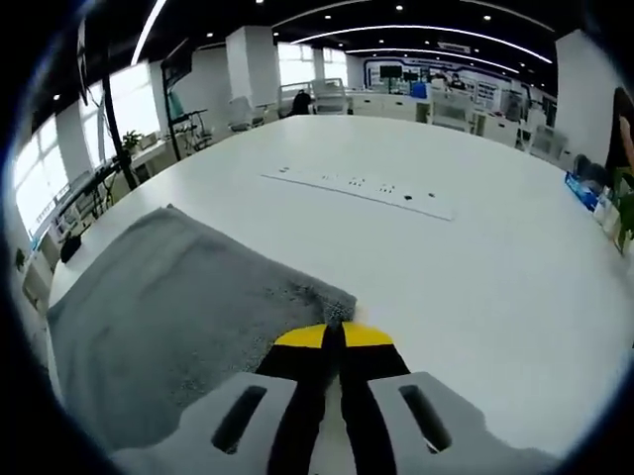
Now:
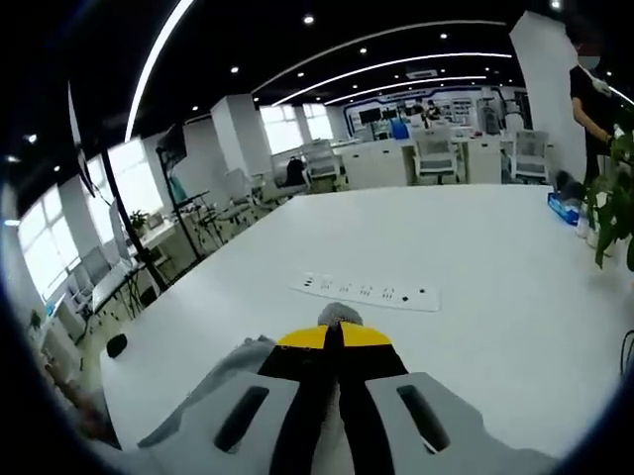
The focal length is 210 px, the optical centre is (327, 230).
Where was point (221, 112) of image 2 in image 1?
[236, 41]
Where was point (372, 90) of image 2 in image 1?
[399, 50]
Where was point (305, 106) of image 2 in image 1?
[325, 50]
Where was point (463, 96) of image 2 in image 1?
[490, 81]
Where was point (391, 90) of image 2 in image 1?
[418, 55]
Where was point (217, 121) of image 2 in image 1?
[230, 49]
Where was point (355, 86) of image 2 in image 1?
[381, 41]
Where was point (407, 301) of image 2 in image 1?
[411, 200]
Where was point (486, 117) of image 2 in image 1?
[510, 103]
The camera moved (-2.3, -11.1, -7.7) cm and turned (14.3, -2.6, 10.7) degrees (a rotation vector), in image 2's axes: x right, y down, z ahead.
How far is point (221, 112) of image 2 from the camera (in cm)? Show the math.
Same point in image 1: (236, 41)
Lens distortion: too large to triangulate
Depth by eye: about 362.9 cm
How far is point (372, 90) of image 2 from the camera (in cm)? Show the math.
Same point in image 1: (399, 50)
Lens distortion: too large to triangulate
Depth by eye: about 524.2 cm
